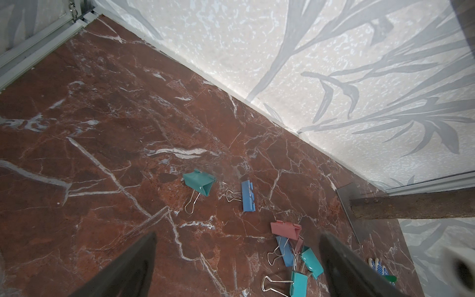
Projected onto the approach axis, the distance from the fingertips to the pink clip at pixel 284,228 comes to 15 centimetres.
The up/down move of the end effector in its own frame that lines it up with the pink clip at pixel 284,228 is 17 centimetres down.
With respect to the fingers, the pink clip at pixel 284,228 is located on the right.
